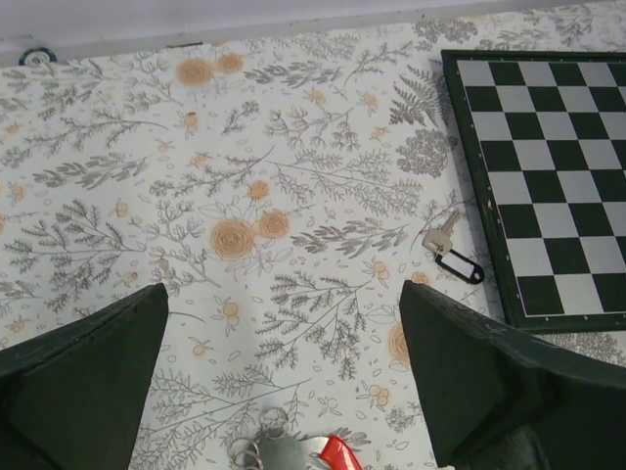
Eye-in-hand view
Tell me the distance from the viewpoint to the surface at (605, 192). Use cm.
About 42.6 centimetres.

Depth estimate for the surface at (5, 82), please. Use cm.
Maybe 42.1 centimetres.

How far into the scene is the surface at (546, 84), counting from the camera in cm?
Roughly 47.6 centimetres from the viewpoint.

